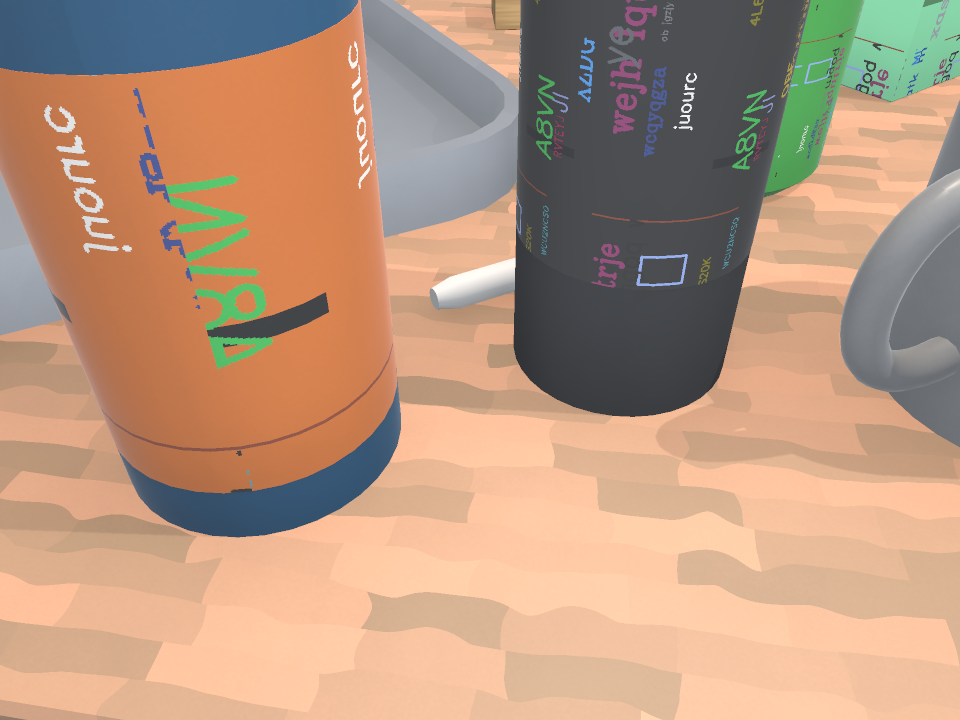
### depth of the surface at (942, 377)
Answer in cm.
about 19.2cm

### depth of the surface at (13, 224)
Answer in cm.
about 28.4cm

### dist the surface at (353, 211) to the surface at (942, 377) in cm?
about 14.4cm

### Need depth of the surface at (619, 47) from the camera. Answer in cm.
about 15.2cm

